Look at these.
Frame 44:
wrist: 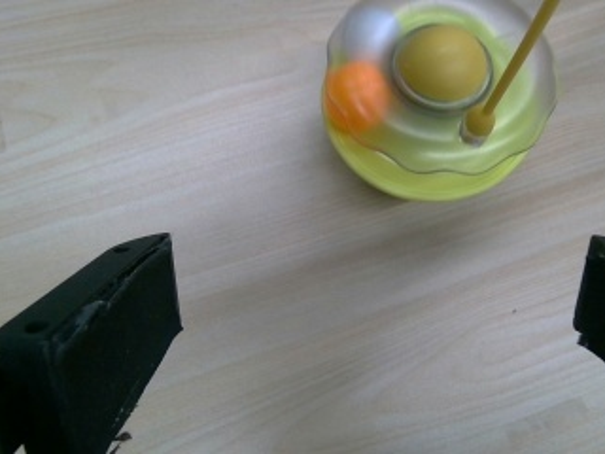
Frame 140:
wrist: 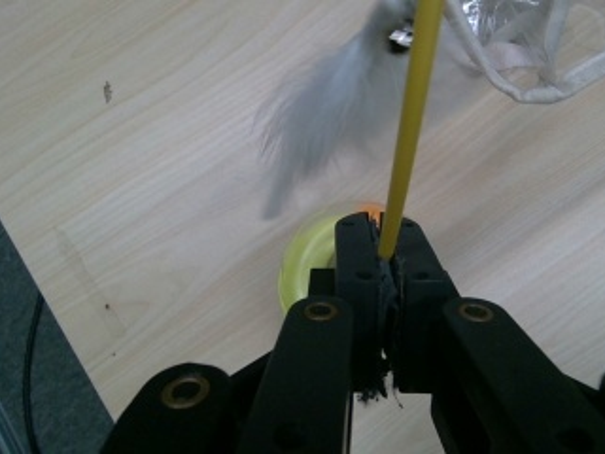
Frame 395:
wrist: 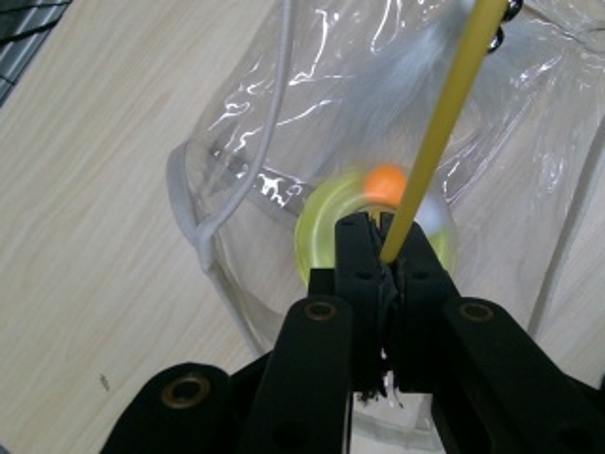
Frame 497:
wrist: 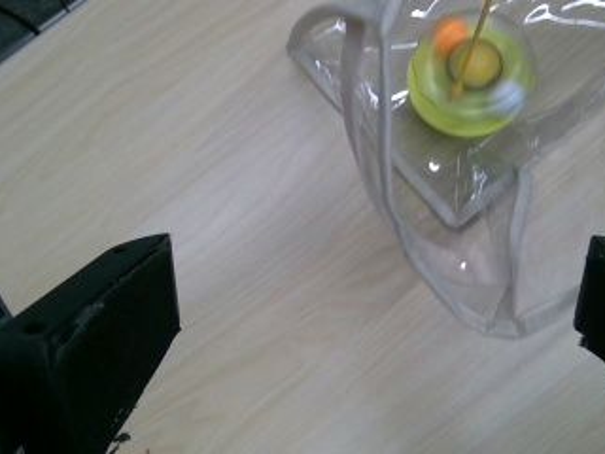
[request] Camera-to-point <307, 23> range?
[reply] 34.8 centimeters
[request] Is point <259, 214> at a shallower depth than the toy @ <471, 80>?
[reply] no
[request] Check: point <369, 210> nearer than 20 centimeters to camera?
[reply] no
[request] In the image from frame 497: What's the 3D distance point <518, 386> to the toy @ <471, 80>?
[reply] 22.6 centimeters
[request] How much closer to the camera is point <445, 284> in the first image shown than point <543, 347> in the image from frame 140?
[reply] 6.5 centimeters
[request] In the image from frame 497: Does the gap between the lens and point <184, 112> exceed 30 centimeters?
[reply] yes
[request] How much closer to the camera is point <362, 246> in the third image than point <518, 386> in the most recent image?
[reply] 18.9 centimeters
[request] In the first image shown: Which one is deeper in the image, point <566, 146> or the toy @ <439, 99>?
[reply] point <566, 146>
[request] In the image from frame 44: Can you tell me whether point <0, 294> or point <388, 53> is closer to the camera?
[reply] point <388, 53>
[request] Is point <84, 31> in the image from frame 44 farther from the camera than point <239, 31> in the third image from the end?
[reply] no
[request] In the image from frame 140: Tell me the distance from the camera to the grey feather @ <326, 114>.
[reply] 28.5 centimeters
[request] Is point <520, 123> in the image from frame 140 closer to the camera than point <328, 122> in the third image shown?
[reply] yes
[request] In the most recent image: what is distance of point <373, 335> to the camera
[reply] 31.4 centimeters
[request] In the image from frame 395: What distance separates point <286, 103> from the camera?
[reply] 33.0 centimeters
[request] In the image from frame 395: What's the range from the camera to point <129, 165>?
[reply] 35.8 centimeters
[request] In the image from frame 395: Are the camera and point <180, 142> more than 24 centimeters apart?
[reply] yes
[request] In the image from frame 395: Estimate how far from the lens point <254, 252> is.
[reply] 34.2 centimeters
